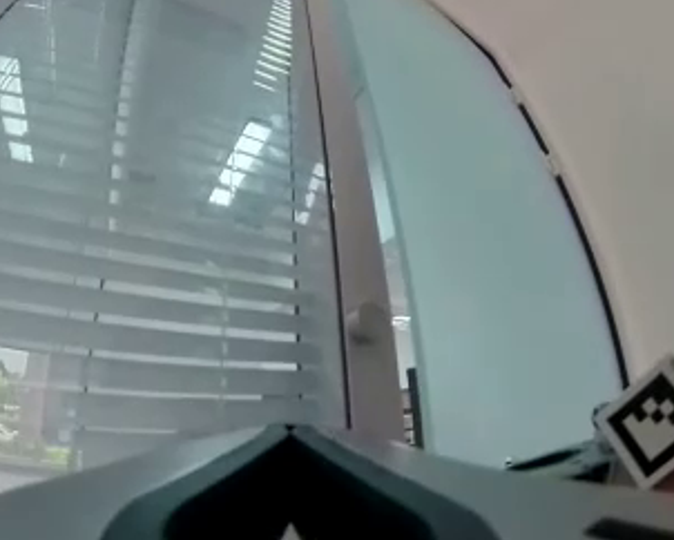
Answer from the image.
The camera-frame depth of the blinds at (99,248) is 191 mm.
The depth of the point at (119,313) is 186 mm.
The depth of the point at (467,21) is 1159 mm.
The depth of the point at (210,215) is 246 mm.
